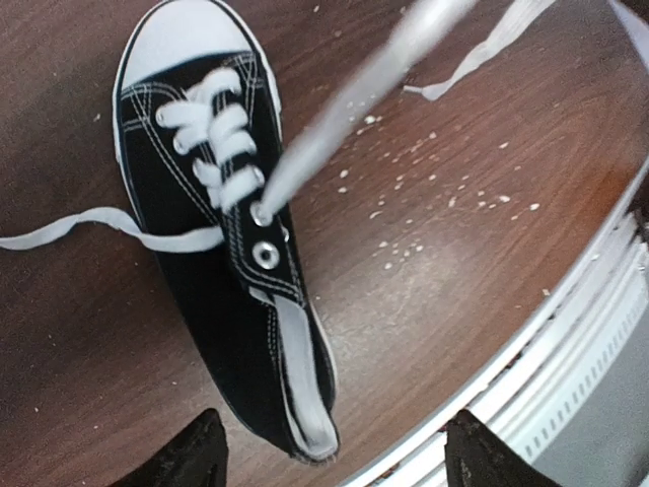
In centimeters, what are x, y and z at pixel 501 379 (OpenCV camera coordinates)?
(12.9, 9.7, 22.8)

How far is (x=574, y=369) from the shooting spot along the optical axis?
0.246 meters

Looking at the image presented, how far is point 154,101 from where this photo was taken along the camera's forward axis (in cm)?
13.8

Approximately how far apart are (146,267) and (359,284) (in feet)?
0.411

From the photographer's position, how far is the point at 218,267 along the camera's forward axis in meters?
0.146

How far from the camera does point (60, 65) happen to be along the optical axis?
0.155 m

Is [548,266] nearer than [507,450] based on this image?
No

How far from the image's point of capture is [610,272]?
0.259 m

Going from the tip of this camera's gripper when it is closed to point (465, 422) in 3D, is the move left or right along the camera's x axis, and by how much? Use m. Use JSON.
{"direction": "right", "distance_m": 0.036}

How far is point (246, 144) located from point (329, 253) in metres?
0.085

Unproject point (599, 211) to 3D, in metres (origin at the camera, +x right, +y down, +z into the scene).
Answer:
(0.254, -0.040, 0.256)

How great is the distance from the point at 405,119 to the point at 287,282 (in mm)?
142

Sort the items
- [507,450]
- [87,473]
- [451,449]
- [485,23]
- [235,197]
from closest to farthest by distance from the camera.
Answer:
[507,450], [451,449], [235,197], [87,473], [485,23]

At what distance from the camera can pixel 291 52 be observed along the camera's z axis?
0.191m

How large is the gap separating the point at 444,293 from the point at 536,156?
14.0 centimetres

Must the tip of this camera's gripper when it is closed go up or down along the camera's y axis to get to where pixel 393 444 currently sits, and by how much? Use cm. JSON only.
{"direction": "down", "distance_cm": 8.0}

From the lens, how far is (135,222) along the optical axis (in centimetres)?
17.2

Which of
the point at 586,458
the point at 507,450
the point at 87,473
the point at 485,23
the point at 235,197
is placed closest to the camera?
the point at 507,450

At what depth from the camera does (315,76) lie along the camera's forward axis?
0.195 metres

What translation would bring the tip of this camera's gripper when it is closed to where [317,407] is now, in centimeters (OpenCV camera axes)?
(-0.7, 0.9, 3.6)

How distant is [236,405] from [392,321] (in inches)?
4.19

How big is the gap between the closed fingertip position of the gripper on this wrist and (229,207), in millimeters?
90

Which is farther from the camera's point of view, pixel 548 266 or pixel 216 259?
pixel 548 266

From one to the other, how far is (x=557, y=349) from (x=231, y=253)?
0.270 m

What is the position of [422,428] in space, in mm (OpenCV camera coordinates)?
(63, 123, 214)

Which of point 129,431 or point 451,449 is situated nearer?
point 451,449

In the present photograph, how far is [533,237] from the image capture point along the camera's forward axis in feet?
0.768
